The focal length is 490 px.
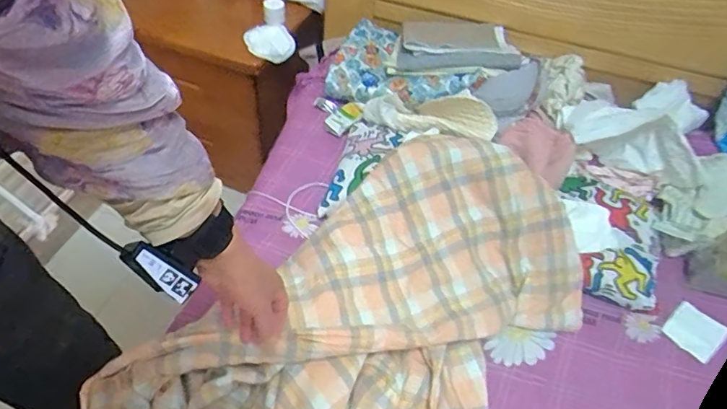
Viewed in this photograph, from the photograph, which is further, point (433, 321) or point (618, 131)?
point (618, 131)

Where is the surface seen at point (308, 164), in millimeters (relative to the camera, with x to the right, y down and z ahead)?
(-108, -80, 973)

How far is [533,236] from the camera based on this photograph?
81.1 centimetres

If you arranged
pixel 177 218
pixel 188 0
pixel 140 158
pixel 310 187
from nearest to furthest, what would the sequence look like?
1. pixel 140 158
2. pixel 177 218
3. pixel 310 187
4. pixel 188 0

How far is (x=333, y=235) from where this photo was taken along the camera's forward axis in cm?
77.6

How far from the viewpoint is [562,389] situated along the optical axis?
2.428 feet

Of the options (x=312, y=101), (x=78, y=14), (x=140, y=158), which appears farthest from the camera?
(x=312, y=101)

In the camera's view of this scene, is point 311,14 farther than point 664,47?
Yes

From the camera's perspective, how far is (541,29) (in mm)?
1076

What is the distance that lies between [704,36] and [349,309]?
2.883 feet

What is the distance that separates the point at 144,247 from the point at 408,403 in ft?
1.413

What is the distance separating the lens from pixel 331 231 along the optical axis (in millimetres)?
781

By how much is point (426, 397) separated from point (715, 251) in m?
0.521

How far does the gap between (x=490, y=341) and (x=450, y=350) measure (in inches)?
3.27

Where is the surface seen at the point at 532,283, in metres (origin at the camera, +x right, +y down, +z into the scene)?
(0.280, 0.131, 0.808)

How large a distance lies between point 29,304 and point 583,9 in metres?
1.093

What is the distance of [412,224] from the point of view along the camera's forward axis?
808 mm

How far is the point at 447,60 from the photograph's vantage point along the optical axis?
99.4cm

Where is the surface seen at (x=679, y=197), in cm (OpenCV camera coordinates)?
(62.1, -1.4, 95.1)

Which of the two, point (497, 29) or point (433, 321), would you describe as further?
point (497, 29)

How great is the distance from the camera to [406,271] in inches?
30.51

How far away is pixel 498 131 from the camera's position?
938 millimetres

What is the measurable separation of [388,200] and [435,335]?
233 millimetres
